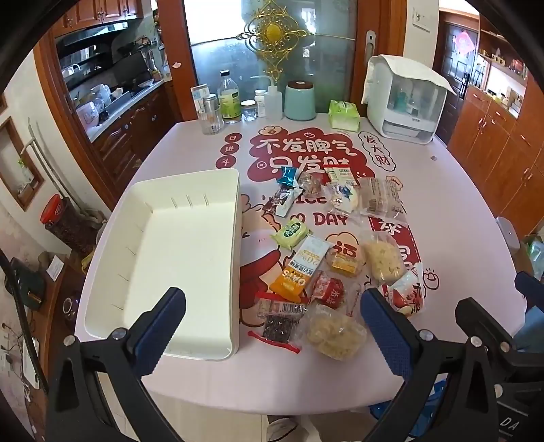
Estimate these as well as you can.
In camera coordinates, point column 392, row 176 has a depth of 46.7 cm.
Point column 115, row 326 sits 25.9 cm from the camera.
Measured from the camera, the farther of point column 242, row 141 and point column 225, row 227 is point column 242, row 141.
The camera is separated from point column 219, row 301 by 30.8 cm.
In camera coordinates, point column 237, row 312 has a depth of 27.4 cm.
The straight-line distance between point column 237, row 312 and point column 392, row 176 is 48.4 cm.
Point column 248, row 249 is at a depth of 36.5 cm.
